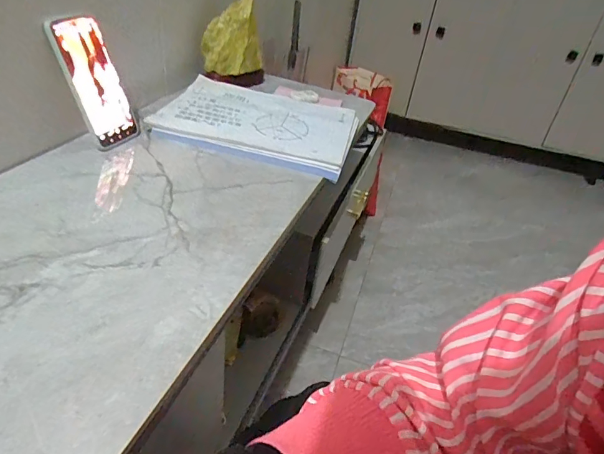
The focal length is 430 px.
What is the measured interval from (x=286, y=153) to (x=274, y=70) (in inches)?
30.16

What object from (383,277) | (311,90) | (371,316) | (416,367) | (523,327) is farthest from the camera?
(383,277)

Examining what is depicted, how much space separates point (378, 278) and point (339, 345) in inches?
12.04

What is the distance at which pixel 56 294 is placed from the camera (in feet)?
1.225

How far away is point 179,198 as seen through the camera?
0.519 metres

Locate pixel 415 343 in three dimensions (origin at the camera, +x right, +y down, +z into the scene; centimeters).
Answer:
(28.1, 28.7, 106.7)

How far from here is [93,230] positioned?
44.7 centimetres

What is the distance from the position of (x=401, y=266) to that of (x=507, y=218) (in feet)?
2.618

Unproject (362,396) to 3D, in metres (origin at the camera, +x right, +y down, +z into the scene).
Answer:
(0.041, 0.114, 0.291)

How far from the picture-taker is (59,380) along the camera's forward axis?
1.012ft

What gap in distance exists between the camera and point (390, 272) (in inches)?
50.81

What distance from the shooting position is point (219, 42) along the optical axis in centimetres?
79.9

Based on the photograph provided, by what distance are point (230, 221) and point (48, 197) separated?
20.3cm

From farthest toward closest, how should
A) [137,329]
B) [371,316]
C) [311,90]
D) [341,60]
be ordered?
[341,60]
[371,316]
[311,90]
[137,329]

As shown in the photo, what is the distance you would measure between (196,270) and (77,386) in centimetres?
14.4

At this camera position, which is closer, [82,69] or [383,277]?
[82,69]

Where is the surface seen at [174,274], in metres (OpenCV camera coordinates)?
(-0.122, 0.045, 0.413)

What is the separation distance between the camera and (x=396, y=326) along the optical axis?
1105mm

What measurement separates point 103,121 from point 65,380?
1.254 feet

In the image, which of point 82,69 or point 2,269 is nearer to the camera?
point 2,269

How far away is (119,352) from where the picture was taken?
1.103ft

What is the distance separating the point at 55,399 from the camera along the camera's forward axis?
0.974 feet
